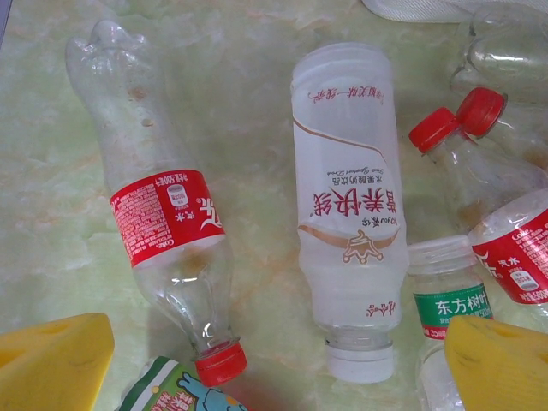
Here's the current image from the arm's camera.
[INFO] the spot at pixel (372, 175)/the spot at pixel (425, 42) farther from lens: The spot at pixel (425, 42).
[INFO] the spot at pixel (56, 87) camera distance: 275 millimetres.
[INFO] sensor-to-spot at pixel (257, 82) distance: 270 millimetres.
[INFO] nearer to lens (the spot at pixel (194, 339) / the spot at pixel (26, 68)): The spot at pixel (194, 339).
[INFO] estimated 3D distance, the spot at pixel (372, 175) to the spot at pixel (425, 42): 158 millimetres.
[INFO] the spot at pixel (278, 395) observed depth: 233 millimetres.
